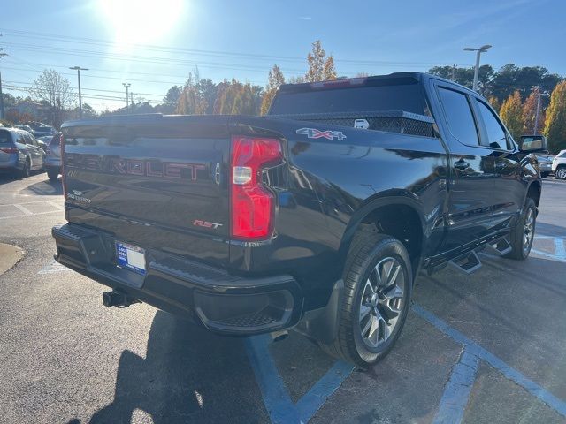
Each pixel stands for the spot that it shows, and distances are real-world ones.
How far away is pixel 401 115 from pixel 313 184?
127 centimetres

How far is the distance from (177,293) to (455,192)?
7.91ft

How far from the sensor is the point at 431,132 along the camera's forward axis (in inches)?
133

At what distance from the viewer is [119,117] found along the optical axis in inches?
106

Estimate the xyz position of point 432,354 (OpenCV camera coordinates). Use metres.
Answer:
(1.08, 1.04, 3.07)

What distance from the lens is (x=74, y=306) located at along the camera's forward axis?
378 cm

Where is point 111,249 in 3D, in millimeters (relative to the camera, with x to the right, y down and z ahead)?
(-1140, 250, 2816)

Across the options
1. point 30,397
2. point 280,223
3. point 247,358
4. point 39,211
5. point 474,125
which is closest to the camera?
point 280,223

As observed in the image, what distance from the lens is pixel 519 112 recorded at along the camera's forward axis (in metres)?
33.9

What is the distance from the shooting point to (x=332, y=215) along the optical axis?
2289mm

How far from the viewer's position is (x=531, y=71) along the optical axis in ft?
209

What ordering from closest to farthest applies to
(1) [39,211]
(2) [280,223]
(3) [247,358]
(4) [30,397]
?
1. (2) [280,223]
2. (4) [30,397]
3. (3) [247,358]
4. (1) [39,211]

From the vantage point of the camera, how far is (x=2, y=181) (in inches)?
508

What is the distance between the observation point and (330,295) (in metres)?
2.40

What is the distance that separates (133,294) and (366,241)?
1480mm

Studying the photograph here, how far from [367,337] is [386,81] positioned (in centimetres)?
231

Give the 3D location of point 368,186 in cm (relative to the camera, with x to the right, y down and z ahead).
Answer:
(51, -15, 251)

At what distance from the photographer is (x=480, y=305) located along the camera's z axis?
404cm

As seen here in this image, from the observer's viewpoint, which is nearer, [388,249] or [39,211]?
[388,249]

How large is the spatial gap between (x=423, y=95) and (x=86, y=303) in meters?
3.48

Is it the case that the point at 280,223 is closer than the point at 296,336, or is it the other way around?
the point at 280,223

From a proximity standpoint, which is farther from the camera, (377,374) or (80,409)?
(377,374)

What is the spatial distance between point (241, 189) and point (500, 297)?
341 cm
